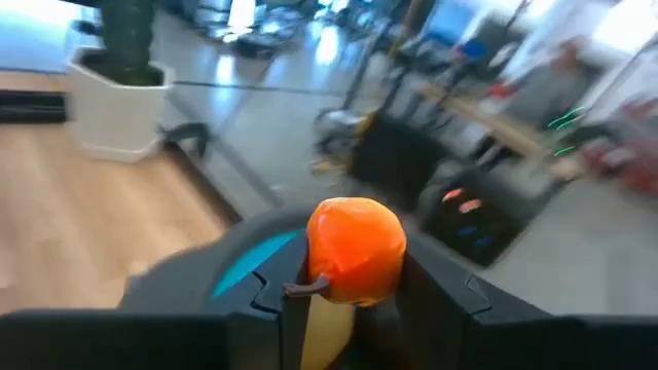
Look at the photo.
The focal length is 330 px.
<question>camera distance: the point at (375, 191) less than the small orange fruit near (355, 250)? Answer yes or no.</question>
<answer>No.</answer>
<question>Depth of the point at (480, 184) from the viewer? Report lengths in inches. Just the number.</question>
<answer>85.8</answer>
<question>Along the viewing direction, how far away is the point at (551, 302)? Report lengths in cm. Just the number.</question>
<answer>227.3</answer>
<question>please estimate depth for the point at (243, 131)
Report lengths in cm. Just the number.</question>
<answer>261.9</answer>
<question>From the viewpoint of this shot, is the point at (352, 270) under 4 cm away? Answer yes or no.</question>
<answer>No.</answer>
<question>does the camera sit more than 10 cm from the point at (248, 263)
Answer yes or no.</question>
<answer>Yes.</answer>
